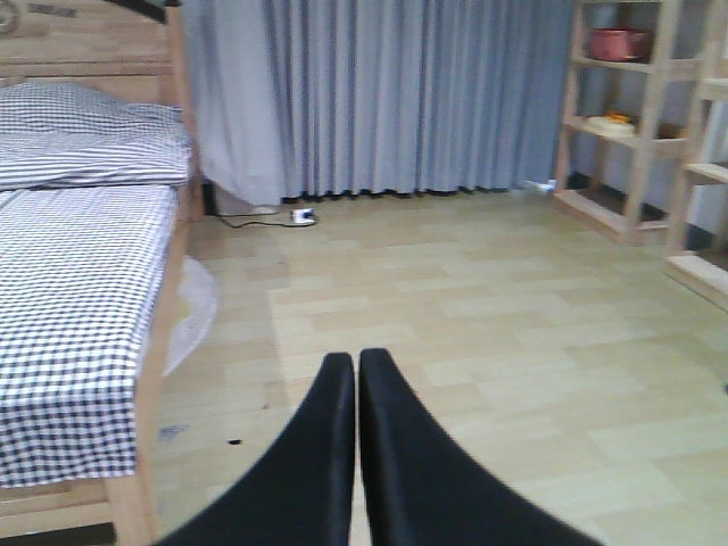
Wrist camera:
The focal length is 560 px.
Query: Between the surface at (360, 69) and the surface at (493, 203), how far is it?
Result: 109 cm
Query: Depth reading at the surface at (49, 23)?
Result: 249 cm
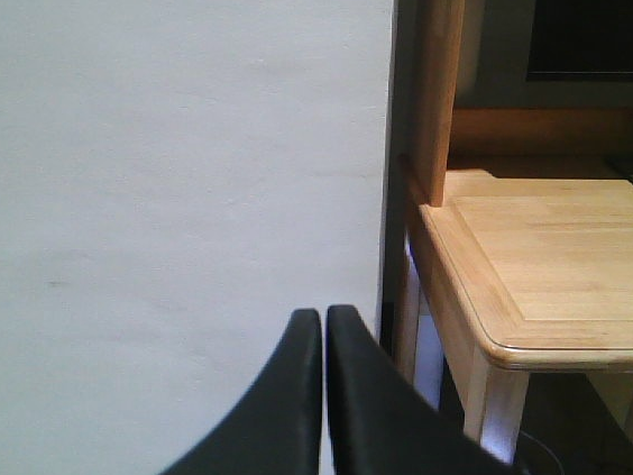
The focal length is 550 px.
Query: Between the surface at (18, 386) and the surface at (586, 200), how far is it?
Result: 90 cm
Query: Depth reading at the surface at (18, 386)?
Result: 90 cm
